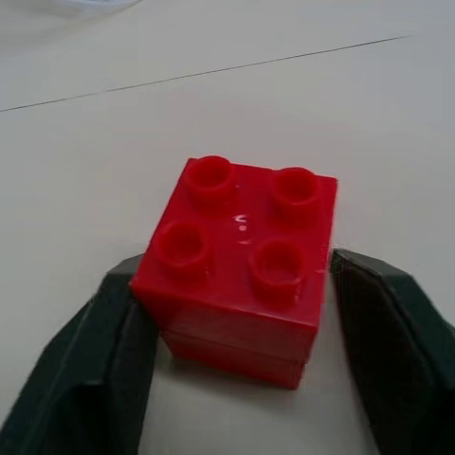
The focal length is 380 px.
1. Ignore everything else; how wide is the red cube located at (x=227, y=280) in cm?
3.2 cm.
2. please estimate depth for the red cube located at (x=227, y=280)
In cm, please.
6.9 cm.
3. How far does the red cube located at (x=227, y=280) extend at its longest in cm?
4.6 cm.
